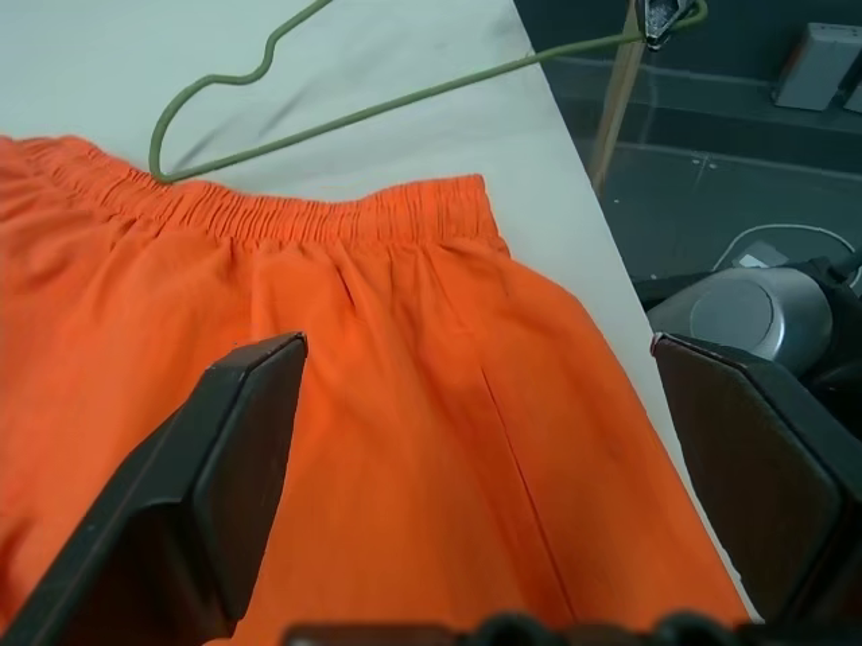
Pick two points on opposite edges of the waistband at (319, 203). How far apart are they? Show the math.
Real span ≈ 20.4 cm
Edge pixels: (44, 178), (493, 220)
Apparent span = √((493 - 44)² + (220 - 178)²) = 451 px
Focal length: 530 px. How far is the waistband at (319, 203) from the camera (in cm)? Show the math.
Distance = focal length × real span / apparent span = 530 × 20.4 / 451 = 24.0 cm
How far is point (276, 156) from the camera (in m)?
0.299
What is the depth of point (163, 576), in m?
0.061
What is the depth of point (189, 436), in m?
0.066
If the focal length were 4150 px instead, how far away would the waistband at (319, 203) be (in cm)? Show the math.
Distance = focal length × real span / apparent span = 4150 × 20.4 / 451 = 187.7 cm
